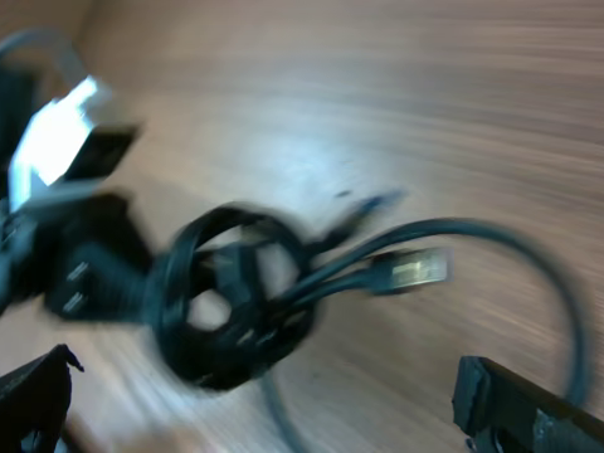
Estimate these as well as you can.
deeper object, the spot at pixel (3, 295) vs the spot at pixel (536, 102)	spot at pixel (536, 102)
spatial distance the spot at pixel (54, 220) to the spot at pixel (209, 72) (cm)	40.1
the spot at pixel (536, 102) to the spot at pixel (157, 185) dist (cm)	43.9
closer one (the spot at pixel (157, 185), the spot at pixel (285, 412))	spot at pixel (285, 412)
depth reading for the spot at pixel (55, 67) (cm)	77.4
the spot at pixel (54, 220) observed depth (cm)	20.8
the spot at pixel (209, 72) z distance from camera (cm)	55.0
